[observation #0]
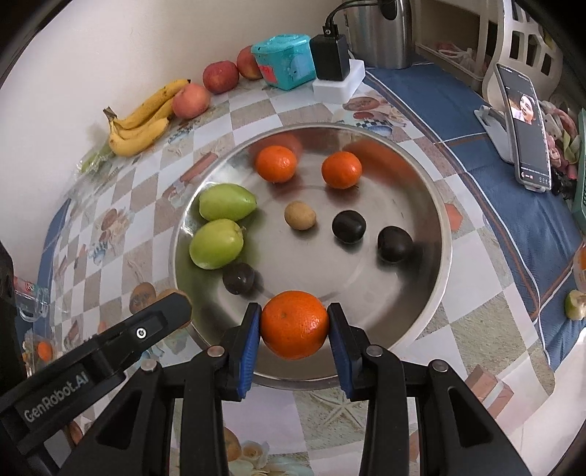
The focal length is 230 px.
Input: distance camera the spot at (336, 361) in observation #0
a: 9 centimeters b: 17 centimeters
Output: a: 9 centimeters
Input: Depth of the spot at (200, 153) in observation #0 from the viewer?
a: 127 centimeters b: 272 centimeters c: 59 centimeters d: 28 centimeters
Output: d: 28 centimeters
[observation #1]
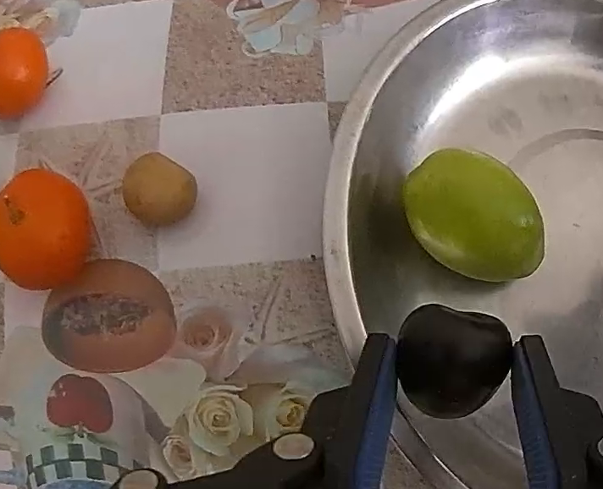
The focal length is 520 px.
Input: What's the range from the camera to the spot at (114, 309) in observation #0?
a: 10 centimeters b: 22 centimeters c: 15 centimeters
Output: b: 22 centimeters
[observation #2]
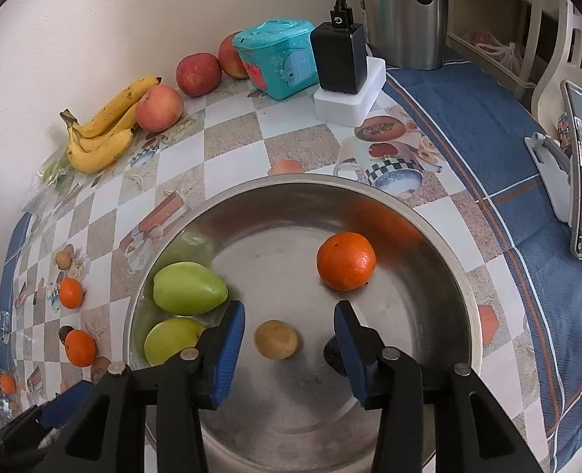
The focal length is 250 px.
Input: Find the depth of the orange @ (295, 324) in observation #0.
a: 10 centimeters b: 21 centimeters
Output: a: 10 centimeters
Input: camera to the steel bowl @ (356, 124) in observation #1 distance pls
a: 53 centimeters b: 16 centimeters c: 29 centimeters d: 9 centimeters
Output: b: 16 centimeters
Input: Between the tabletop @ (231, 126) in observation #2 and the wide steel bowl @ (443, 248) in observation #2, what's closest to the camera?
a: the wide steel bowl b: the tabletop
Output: a: the wide steel bowl
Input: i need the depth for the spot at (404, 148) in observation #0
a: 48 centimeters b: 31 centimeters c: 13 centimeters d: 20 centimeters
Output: d: 20 centimeters
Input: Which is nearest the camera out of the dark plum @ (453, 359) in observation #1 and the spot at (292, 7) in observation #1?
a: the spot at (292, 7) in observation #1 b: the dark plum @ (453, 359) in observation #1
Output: b: the dark plum @ (453, 359) in observation #1
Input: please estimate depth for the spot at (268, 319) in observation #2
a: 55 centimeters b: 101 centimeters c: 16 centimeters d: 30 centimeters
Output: c: 16 centimeters
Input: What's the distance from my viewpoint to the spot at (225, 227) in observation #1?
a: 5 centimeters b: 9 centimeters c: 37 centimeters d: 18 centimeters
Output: d: 18 centimeters
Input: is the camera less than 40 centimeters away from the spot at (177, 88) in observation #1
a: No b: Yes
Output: b: Yes
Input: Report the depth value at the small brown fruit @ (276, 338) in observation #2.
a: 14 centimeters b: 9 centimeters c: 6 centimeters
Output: a: 14 centimeters
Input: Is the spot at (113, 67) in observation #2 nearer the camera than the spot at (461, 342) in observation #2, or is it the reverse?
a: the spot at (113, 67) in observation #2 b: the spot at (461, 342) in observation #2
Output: b: the spot at (461, 342) in observation #2
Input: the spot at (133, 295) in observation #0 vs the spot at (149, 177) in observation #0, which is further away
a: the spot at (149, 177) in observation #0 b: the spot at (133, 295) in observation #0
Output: a: the spot at (149, 177) in observation #0
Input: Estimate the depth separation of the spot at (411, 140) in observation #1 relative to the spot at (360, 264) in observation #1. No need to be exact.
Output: 3 centimeters
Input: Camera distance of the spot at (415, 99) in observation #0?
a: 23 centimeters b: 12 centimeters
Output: a: 23 centimeters
